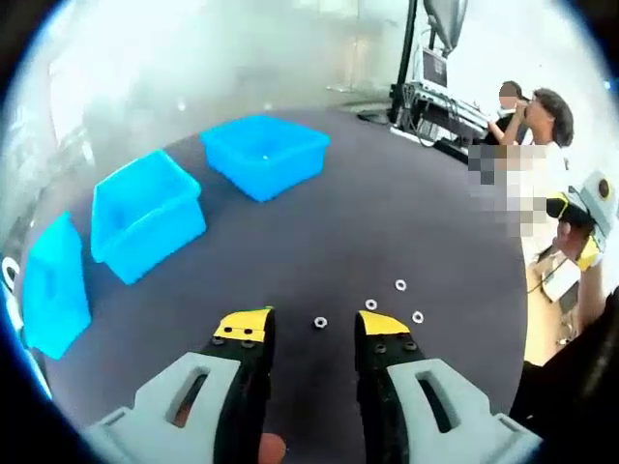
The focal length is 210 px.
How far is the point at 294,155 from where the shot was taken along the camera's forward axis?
0.216 metres

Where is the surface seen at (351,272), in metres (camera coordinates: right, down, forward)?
(0.031, 0.042, 0.168)

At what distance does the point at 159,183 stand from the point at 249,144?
160 mm

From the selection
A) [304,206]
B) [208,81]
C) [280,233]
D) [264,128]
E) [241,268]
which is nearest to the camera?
[241,268]

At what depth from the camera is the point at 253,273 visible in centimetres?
15.9

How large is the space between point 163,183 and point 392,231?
11.73 inches

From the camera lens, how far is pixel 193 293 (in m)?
0.137

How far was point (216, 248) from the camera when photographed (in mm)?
172

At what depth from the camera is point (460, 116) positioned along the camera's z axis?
1.355 feet

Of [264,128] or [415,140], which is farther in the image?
[415,140]

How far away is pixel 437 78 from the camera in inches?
34.06

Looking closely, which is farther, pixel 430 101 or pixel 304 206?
pixel 430 101

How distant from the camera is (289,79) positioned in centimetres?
53.8

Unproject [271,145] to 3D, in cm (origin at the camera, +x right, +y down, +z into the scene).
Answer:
(-7.3, -12.8, 31.8)

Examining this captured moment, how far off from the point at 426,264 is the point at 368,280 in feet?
0.217

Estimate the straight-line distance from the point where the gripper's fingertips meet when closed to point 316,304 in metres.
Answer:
0.023

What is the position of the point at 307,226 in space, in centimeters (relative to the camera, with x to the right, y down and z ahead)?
(-0.8, 0.4, 20.2)

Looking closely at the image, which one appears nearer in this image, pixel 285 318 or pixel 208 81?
pixel 285 318

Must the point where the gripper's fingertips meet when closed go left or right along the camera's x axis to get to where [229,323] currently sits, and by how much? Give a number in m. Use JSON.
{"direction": "left", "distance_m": 0.037}

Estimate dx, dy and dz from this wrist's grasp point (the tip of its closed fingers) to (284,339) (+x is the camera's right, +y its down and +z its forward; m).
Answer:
(-0.018, 0.029, -0.002)

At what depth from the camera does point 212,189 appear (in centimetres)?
23.6

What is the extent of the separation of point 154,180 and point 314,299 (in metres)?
0.262

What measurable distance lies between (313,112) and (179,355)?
0.619m

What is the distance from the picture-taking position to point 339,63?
64.3 centimetres

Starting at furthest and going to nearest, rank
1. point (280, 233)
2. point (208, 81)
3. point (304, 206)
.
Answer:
1. point (208, 81)
2. point (304, 206)
3. point (280, 233)

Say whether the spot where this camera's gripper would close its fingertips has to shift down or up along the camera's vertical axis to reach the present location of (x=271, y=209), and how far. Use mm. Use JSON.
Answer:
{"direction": "up", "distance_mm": 65}

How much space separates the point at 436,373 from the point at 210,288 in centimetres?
15.8
